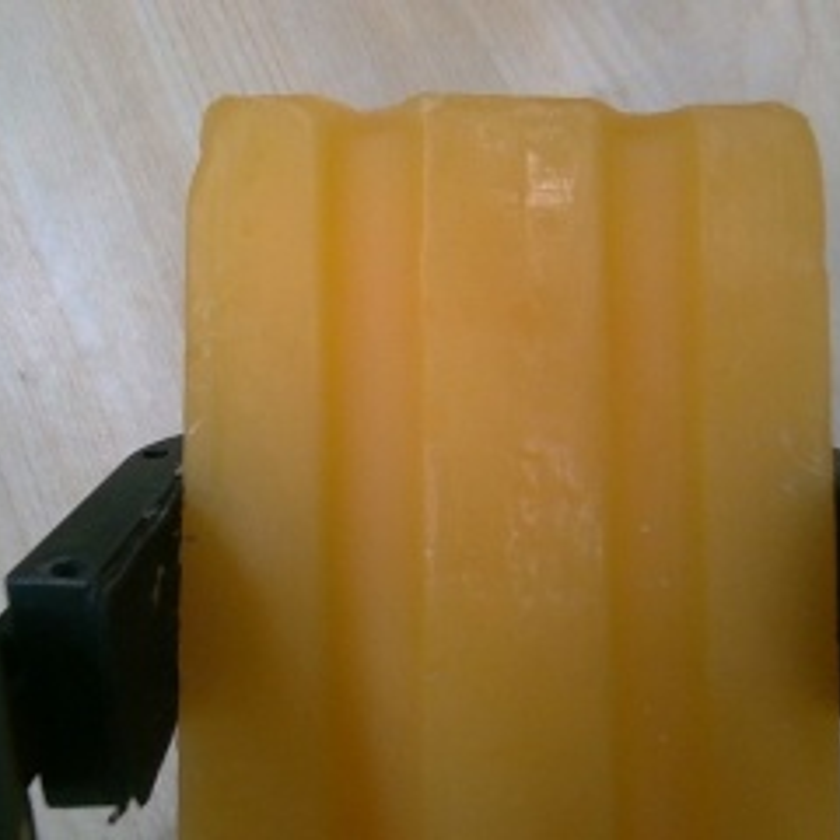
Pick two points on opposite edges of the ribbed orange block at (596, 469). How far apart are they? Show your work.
Physical size ≈ 6.6 cm
Edge pixels: (187, 469), (827, 469)
Apparent size = 827 − 187 = 640 px
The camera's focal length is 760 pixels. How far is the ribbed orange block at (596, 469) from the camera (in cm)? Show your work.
Distance from the camera = focal length × physical size / apparent size = 760 × 6.6 / 640 = 7.8 cm
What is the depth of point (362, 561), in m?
0.08
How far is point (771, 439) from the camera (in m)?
0.08
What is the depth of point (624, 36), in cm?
14.7
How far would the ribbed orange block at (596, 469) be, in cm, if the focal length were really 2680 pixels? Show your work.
Distance from the camera = focal length × physical size / apparent size = 2680 × 6.6 / 640 = 27.6 cm
